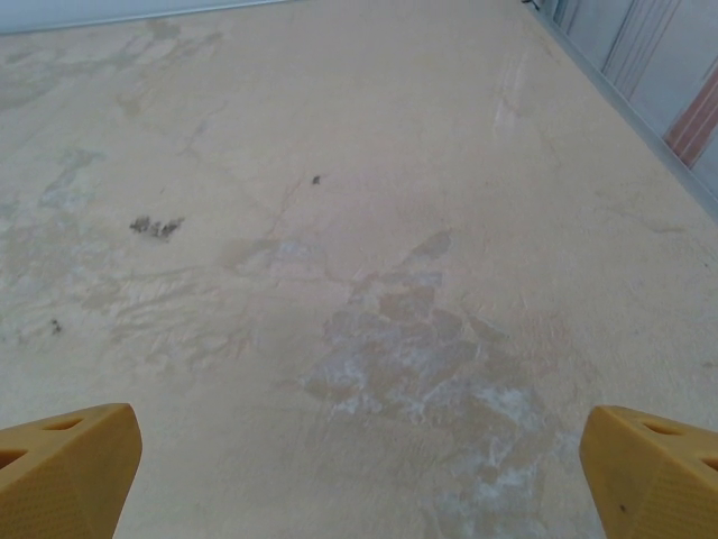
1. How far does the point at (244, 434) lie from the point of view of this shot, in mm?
approximately 189 millimetres
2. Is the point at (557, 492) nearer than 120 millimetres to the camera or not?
no
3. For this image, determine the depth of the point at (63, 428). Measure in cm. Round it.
approximately 8 centimetres
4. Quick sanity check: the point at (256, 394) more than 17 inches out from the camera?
no
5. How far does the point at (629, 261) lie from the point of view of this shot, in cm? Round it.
approximately 24 centimetres
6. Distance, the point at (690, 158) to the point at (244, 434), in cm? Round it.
approximately 37 centimetres
